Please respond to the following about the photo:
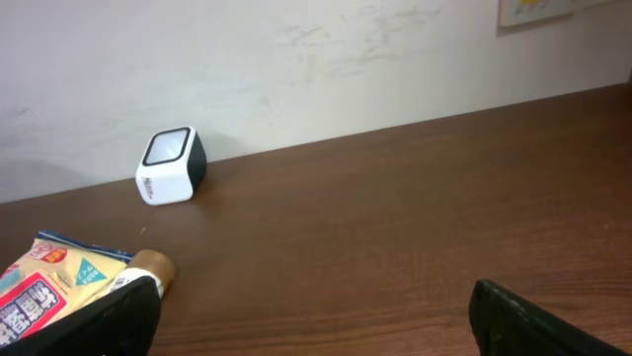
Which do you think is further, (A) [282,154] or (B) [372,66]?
(A) [282,154]

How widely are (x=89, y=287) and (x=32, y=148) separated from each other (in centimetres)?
48.1

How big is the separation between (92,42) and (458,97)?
65.1cm

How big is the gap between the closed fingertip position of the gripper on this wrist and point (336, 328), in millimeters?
204

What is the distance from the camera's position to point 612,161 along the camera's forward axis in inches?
15.61

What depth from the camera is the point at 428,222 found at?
0.366m

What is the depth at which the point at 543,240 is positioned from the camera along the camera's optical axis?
31.1cm

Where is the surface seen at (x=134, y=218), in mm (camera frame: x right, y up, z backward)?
(-286, -66, -511)

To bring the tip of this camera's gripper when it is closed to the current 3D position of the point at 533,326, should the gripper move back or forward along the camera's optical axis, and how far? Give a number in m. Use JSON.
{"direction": "back", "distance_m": 0.027}

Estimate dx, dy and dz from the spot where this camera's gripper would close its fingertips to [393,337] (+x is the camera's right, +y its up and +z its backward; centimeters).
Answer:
(6.5, -9.5, -16.3)

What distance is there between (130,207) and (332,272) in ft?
1.315

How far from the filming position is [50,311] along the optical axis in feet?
0.957

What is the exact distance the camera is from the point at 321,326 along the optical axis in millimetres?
278

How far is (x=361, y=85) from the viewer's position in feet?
1.893

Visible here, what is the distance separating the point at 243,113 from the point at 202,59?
0.114 meters

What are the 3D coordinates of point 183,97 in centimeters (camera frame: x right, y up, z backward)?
(-23.9, 14.6, -58.7)

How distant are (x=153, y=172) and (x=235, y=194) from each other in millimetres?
134

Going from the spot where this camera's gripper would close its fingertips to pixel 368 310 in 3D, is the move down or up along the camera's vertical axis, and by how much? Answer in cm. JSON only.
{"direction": "down", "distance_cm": 8.3}

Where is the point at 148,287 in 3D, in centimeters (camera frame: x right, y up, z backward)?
(-4.6, -3.1, -9.0)

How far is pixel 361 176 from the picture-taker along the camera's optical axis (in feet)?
1.590

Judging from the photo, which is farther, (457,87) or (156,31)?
(457,87)

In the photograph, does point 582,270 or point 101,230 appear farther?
point 101,230

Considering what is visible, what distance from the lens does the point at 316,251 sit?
1.186ft

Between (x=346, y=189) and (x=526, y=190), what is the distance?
0.736 ft

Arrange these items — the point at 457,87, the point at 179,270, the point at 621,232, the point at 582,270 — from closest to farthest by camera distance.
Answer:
the point at 582,270, the point at 621,232, the point at 179,270, the point at 457,87

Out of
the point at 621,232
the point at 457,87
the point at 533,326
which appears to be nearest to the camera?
the point at 533,326

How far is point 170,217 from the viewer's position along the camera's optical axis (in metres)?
0.491
